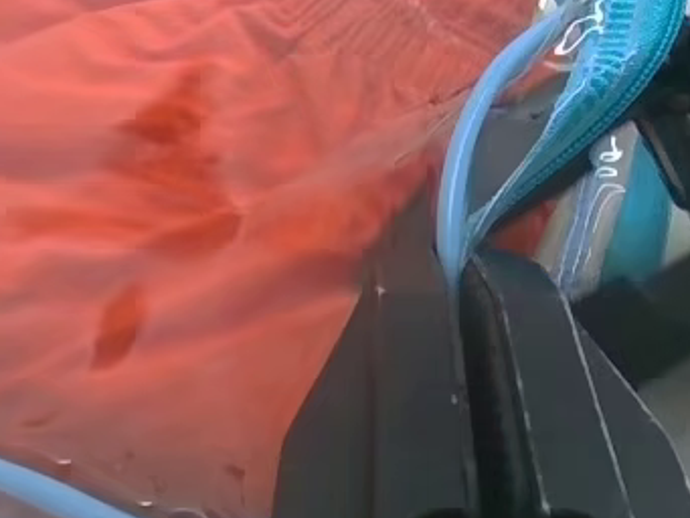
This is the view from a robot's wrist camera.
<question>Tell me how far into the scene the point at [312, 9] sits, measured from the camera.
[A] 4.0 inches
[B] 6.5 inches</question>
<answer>[B]</answer>
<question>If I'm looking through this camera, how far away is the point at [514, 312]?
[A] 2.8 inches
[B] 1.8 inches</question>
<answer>[A]</answer>
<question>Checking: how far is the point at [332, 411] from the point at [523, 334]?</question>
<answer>0.7 inches.</answer>
